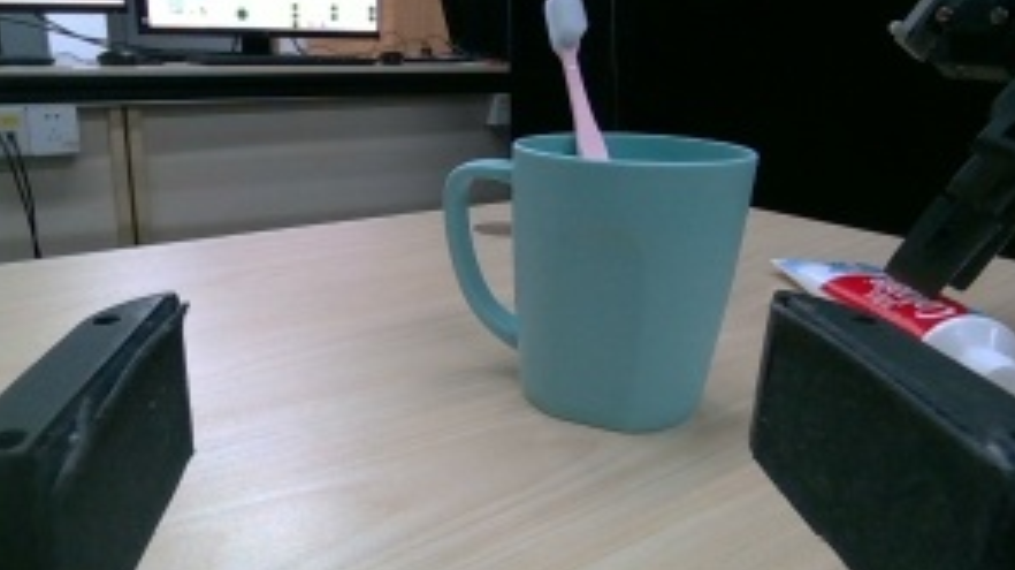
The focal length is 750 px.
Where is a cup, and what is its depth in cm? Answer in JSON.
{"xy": [626, 222], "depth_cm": 24.6}
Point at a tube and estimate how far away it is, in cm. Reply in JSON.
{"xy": [944, 323], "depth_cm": 30.0}
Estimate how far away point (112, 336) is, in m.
0.09
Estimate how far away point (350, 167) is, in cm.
172.0
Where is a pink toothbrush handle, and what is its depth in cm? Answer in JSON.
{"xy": [588, 133], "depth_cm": 31.1}
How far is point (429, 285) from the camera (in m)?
0.45
